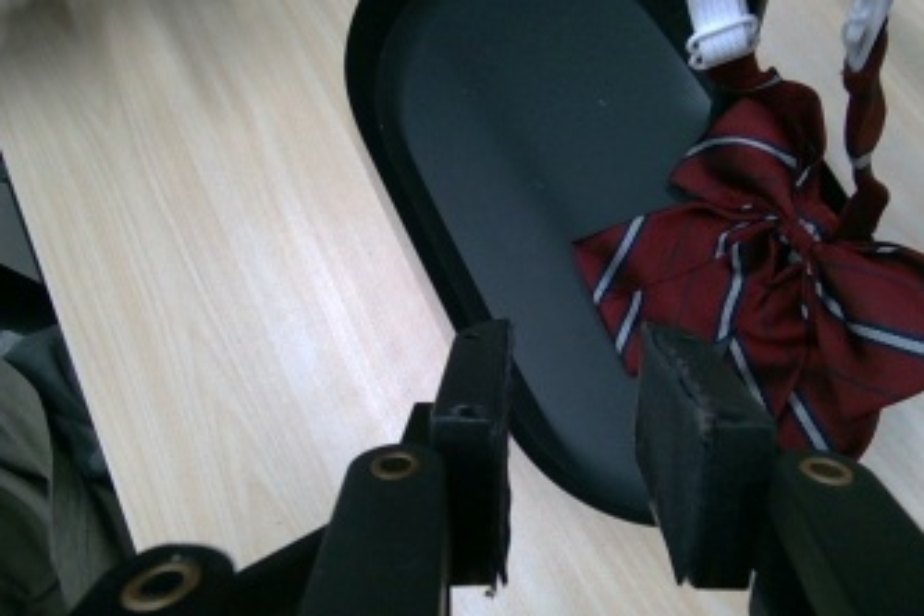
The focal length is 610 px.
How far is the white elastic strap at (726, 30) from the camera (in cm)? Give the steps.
Actual span ≈ 1.4 cm
Endpoints: (695, 30), (756, 30)
Span in the image = 756 - 695 = 61 px
Depth = focal length * actual span / span in the image = 610 * 1.4 / 61 = 14.0 cm
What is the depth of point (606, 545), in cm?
24.9
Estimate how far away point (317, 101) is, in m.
0.32
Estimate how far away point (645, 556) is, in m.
0.24
